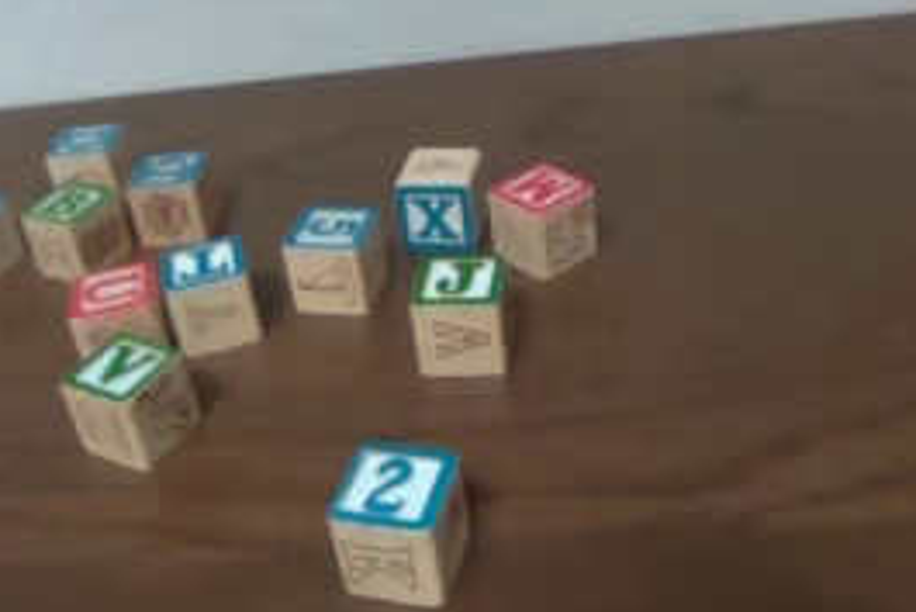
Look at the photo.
The block located at column 402, row 527 is roughly 40 mm across.
The image puts the block located at column 402, row 527 at a depth of 291 mm.
